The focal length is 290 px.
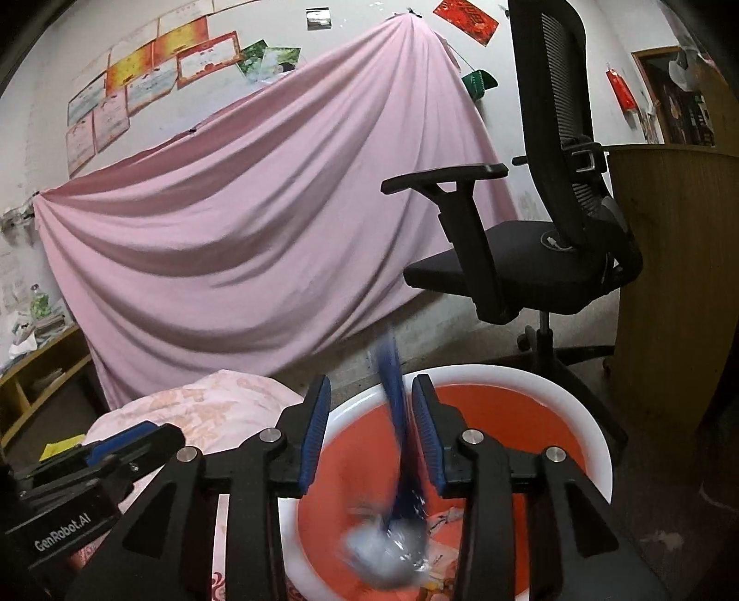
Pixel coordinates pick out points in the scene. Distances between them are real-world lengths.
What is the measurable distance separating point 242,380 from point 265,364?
638 mm

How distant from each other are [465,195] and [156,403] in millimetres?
518

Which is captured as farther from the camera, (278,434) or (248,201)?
(248,201)

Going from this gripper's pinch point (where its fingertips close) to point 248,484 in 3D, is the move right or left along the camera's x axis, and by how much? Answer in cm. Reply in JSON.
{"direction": "left", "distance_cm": 3.0}

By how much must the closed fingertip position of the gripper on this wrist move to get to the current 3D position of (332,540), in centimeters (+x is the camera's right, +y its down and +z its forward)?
(-3.1, 17.2, 6.2)

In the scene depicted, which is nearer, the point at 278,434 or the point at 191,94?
the point at 278,434

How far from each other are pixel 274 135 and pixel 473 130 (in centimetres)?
76.6

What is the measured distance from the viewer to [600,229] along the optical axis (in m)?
0.303

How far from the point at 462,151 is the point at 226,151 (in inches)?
34.46

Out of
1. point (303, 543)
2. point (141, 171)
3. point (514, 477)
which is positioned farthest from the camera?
point (141, 171)

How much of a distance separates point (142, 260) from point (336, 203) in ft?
2.399

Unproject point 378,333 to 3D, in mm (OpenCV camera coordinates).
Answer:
(48, 101, 1125)

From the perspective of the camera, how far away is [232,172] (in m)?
0.809

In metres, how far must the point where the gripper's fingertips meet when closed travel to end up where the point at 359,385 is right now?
1.053

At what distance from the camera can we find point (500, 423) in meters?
0.268

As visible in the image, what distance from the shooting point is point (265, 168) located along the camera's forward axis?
2.723 feet

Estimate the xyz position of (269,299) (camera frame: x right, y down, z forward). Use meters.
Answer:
(-0.325, -0.028, 0.917)

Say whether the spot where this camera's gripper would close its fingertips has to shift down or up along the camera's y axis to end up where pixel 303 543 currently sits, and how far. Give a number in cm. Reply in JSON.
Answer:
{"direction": "down", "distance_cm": 14.3}

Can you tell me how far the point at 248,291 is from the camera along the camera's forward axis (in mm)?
901

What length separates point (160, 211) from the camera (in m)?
0.768

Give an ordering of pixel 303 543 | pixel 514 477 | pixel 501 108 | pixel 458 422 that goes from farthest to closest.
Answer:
pixel 501 108
pixel 303 543
pixel 458 422
pixel 514 477

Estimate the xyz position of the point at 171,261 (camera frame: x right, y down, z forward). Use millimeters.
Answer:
(-667, -159, 801)

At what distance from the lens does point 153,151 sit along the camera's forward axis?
671 mm

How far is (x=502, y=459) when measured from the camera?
63 millimetres

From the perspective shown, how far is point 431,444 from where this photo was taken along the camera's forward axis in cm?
8.0

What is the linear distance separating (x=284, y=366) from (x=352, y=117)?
0.919 m

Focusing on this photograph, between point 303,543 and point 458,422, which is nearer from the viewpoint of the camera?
point 458,422
